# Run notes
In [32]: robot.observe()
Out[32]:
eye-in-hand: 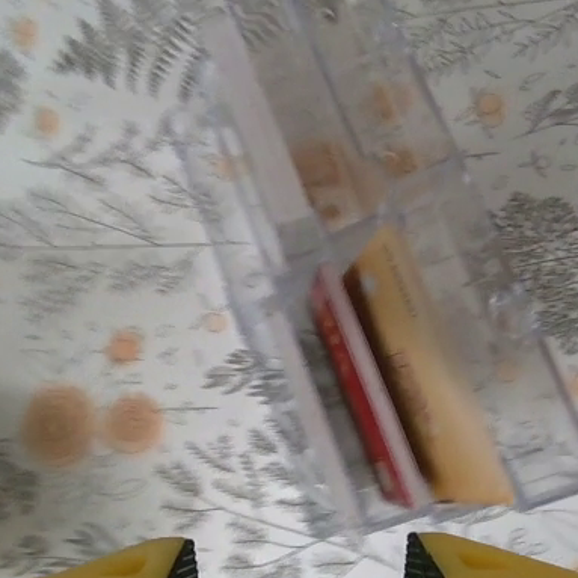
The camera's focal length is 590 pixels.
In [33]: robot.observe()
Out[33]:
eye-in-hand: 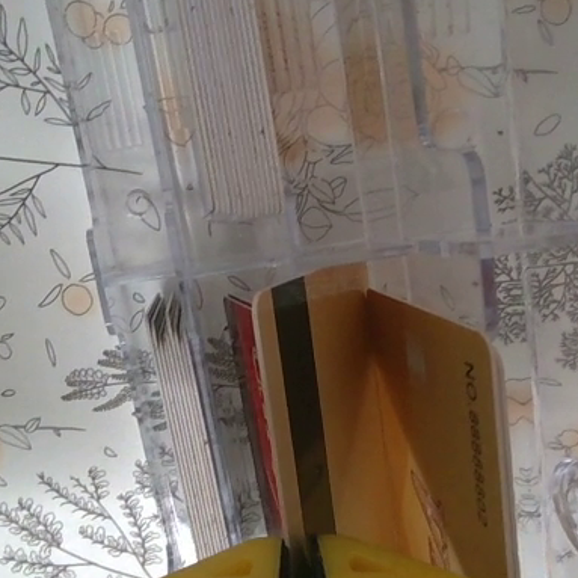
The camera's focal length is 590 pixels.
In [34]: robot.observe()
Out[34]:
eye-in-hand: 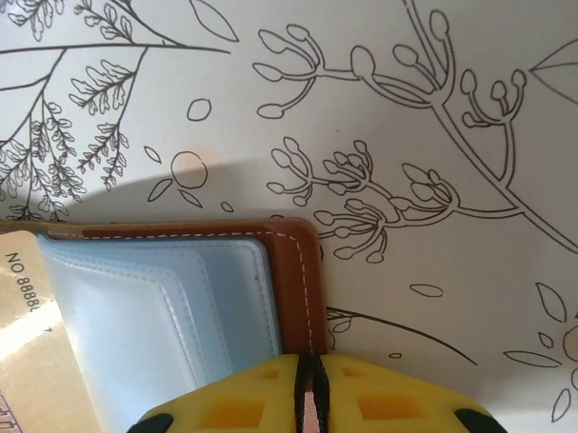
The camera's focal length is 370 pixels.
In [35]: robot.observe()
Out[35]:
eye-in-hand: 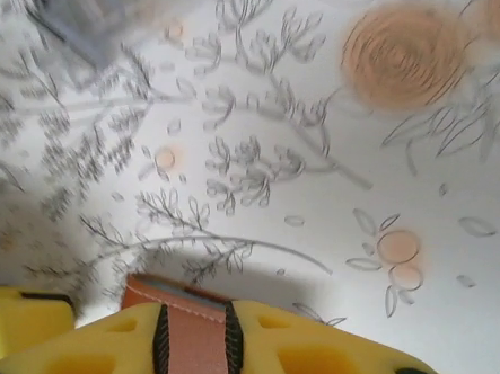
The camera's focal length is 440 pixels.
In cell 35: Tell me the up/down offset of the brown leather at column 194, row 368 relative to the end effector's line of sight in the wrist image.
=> Target offset 7.3 cm down.
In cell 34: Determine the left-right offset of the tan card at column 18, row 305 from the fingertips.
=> That's 8.1 cm left.
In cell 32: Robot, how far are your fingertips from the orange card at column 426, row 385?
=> 9.7 cm in a straight line.
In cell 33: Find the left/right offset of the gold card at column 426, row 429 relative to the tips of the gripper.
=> Should be 2.2 cm right.
